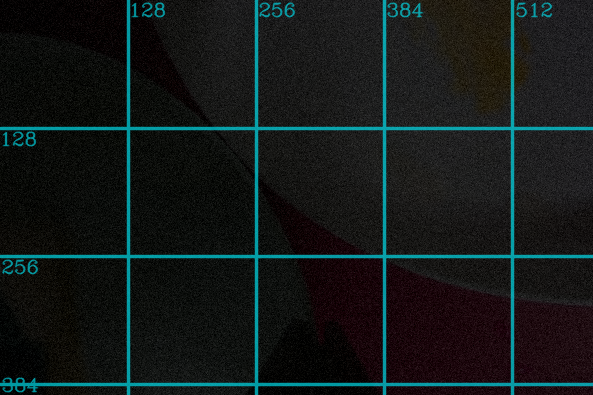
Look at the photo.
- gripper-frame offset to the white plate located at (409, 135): Right by 24mm, up by 48mm, forward by 21mm.
